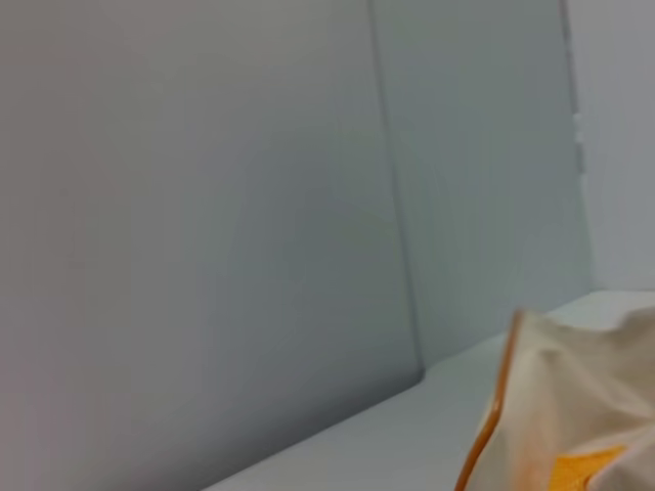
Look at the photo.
Report the depth value at the spot at pixel (97, 448). (Unit: inches)
17.6 inches.
How far does the spot at pixel (611, 223) lie from the point of view of this shot? (Unit: inches)
36.7 inches.
From the viewpoint of this shot, is the spot at pixel (482, 253) under 21 inches away?
No.
How far from the camera would you say the spot at pixel (298, 407) is? (Unit: inches)
22.3 inches.
What depth would a depth sensor at the camera report for the spot at pixel (424, 137)? (Unit: inches)
27.5 inches.
Estimate depth: the spot at pixel (70, 260). (Unit: inches)
17.1 inches.
Give me the depth of the spot at pixel (50, 51). (Unit: inches)
16.8 inches.
Could you work out the distance between the spot at pixel (424, 137) and the spot at pixel (97, 448)? (Unit: inches)
18.0 inches.
